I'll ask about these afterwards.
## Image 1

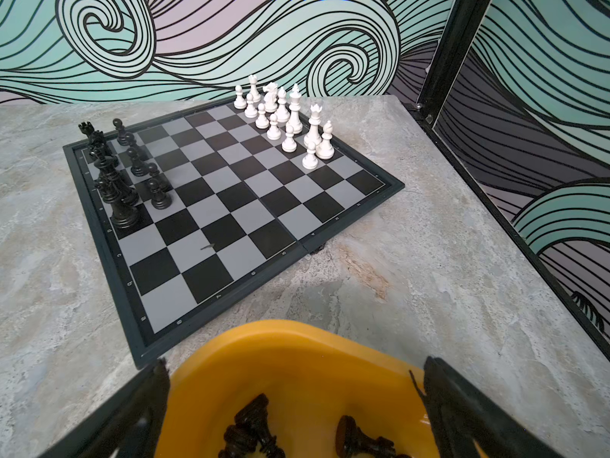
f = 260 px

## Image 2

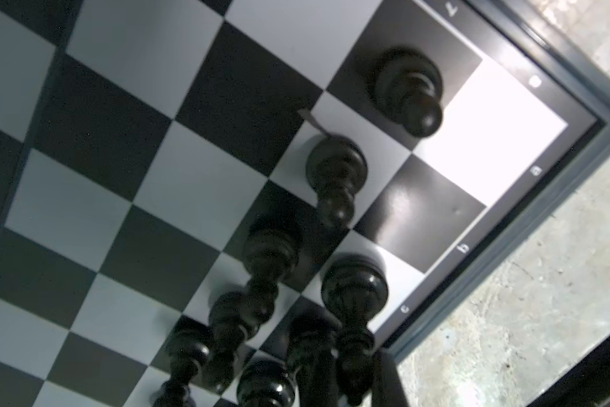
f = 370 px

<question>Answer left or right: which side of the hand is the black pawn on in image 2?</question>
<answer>right</answer>
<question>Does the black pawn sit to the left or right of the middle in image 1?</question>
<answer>left</answer>
